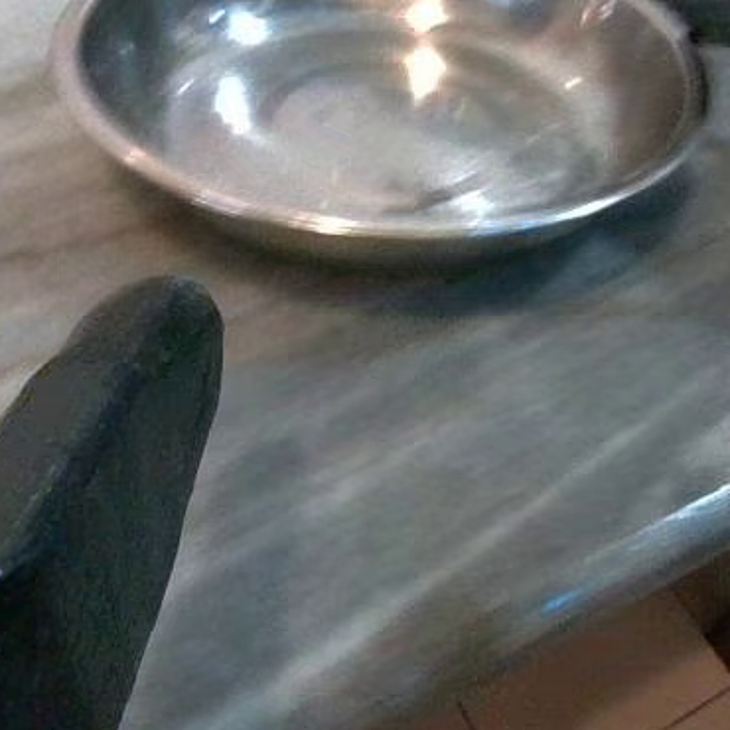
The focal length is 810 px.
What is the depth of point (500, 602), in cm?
12.0
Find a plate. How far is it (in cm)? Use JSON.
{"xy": [375, 89], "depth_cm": 21.3}
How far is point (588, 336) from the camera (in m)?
0.16
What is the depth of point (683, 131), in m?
0.18
